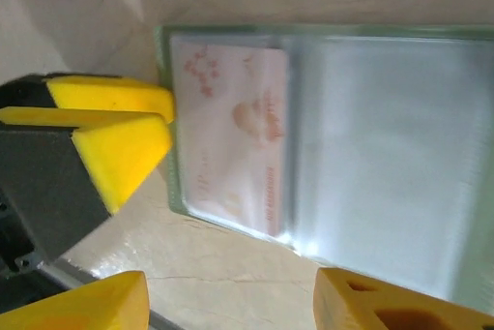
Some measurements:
From one end to the other, the white VIP card at pixel column 229, row 87 is roughly 9 centimeters.
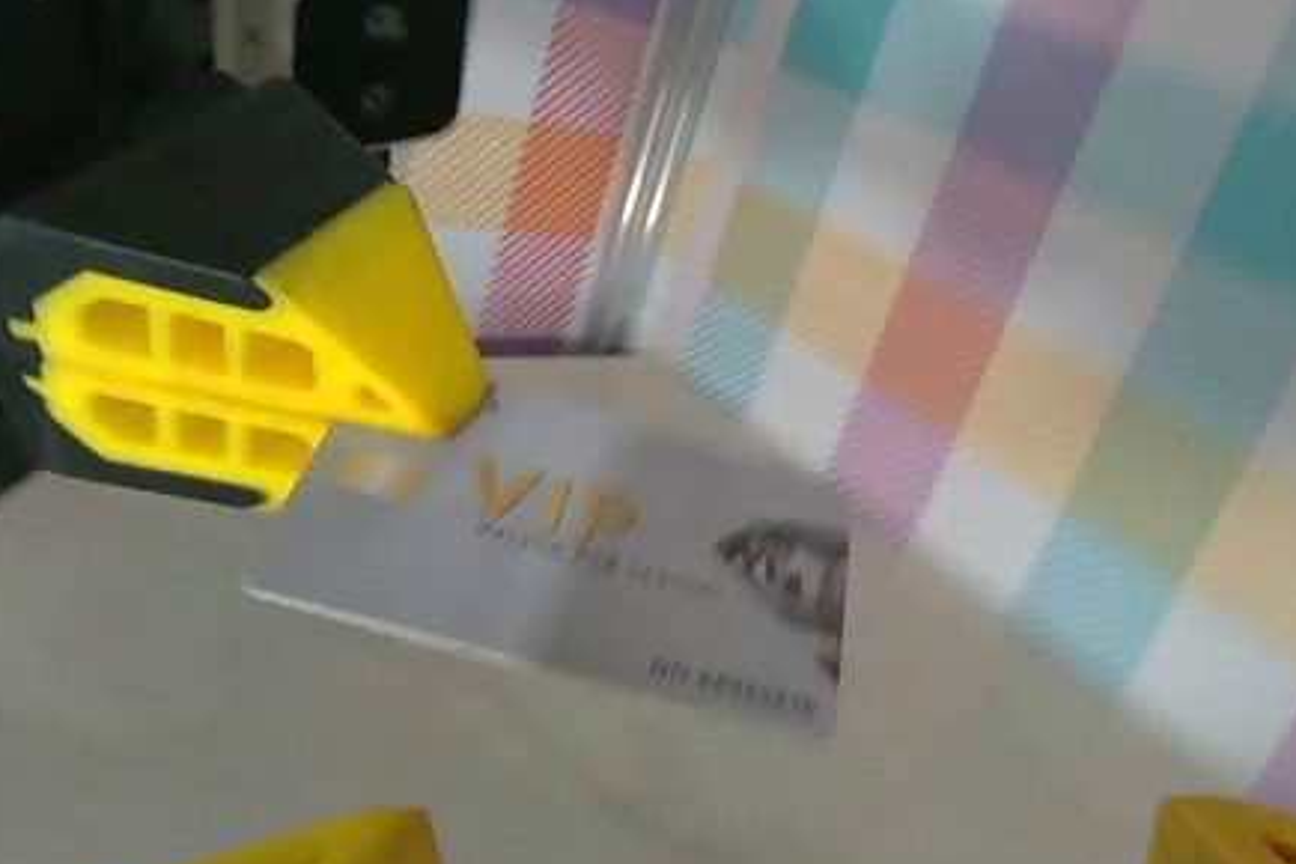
From one end to the other, the grey credit card at pixel column 567, row 540 is roughly 8 centimeters.
